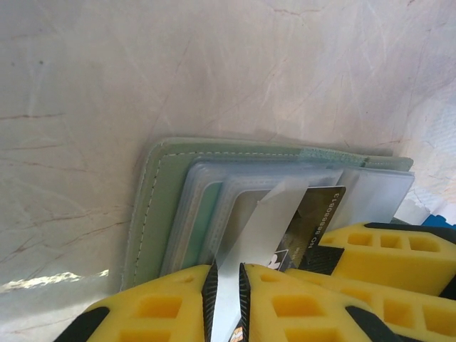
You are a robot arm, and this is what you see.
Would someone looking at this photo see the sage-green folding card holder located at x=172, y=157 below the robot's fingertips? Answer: No.
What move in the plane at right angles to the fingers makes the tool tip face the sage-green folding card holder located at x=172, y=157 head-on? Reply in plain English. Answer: Depth aside, aligning with the sage-green folding card holder needs a move of 1.4 cm left and 4.4 cm up.
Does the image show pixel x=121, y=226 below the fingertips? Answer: No.
